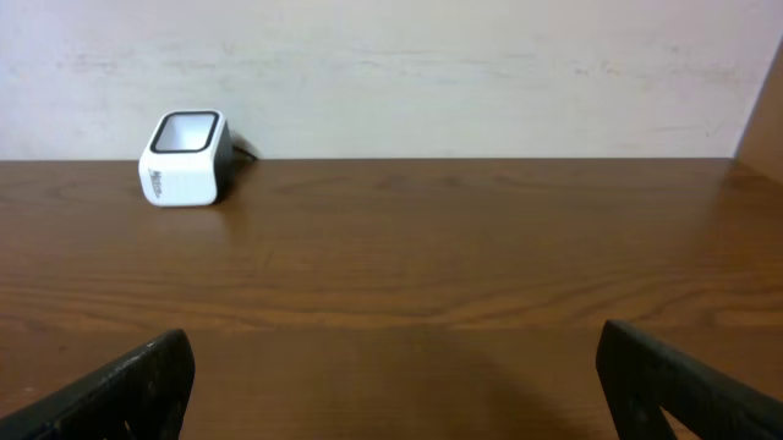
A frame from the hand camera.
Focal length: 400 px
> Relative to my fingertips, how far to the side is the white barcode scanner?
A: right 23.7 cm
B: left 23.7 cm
B
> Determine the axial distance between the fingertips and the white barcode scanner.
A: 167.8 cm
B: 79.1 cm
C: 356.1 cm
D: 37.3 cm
D
